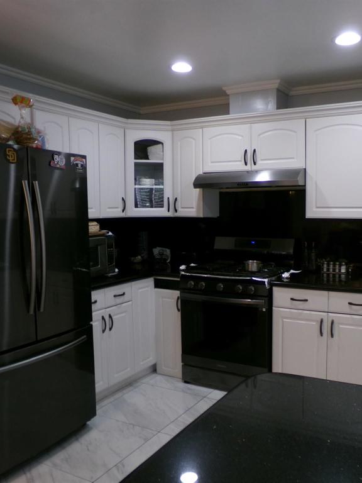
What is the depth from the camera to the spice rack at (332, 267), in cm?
366.2
